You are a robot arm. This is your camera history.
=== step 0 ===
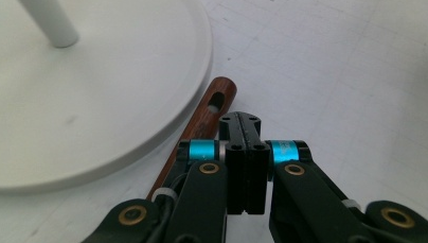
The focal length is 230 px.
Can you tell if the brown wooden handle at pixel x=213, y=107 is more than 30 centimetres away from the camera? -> No.
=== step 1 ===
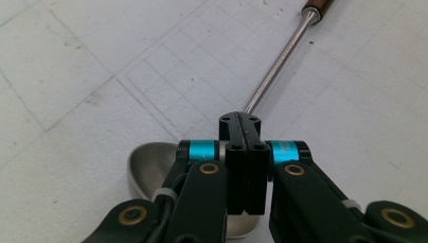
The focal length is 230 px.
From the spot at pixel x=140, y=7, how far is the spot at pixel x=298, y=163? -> 20.4 centimetres.
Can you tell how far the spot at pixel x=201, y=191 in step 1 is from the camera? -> 6.1 centimetres.
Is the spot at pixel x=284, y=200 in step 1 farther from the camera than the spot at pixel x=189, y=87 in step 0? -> No.
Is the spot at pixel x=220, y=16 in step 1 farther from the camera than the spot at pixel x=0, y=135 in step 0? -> Yes.
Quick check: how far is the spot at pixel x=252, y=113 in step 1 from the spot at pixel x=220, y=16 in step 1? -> 9.3 centimetres.
